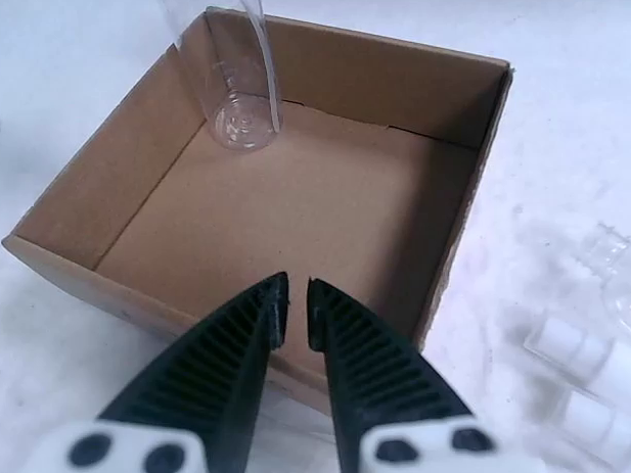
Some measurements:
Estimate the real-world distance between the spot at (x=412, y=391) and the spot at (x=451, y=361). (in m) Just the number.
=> 0.110
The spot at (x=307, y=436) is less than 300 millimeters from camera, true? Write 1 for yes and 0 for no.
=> 1
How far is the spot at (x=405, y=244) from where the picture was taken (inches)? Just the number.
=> 8.9
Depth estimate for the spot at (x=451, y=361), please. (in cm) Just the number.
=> 19.4
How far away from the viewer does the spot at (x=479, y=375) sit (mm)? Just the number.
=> 189
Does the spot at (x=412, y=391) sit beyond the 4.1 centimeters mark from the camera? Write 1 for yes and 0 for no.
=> 1
